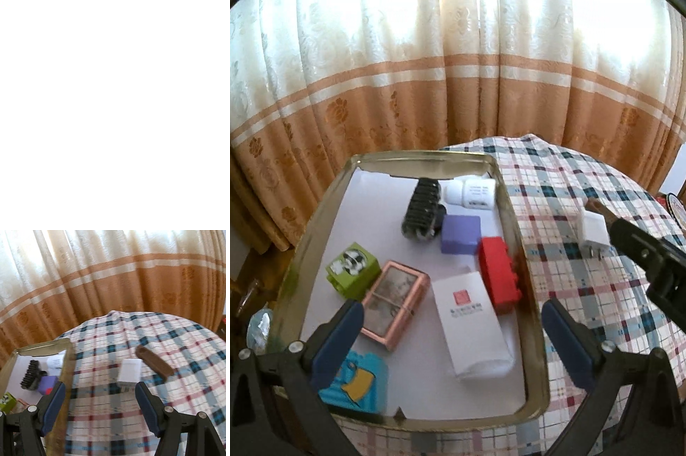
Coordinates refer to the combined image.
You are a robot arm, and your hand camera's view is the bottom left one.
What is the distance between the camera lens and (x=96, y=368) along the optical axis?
0.263 m

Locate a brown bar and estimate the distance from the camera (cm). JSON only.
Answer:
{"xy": [155, 362], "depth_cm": 22.4}

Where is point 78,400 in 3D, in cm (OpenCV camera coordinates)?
(-6.1, 10.5, 20.8)

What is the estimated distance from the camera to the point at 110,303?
21.38 inches

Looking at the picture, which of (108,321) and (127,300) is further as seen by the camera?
(127,300)

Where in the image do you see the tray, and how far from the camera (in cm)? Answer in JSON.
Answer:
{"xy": [67, 361], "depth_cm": 24.0}

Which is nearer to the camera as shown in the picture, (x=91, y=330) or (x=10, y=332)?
(x=91, y=330)

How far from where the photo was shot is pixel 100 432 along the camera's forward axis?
0.511 ft

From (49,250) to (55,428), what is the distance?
23.86 inches

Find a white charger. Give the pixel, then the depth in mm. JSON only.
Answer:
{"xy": [129, 371], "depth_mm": 214}

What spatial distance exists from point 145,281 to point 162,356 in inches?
15.86

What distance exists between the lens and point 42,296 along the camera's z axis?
0.510m

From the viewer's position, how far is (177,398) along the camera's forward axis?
170 mm

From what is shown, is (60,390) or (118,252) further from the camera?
(118,252)

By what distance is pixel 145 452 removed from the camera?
0.117 m

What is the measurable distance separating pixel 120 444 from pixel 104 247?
592mm

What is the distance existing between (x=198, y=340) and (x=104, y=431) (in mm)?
269

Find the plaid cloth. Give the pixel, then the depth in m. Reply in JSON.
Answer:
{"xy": [190, 393], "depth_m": 0.168}

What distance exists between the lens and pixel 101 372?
0.822 ft

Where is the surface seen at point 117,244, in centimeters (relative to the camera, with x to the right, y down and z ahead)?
(2.9, -37.9, 37.6)

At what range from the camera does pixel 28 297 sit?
56.5 centimetres
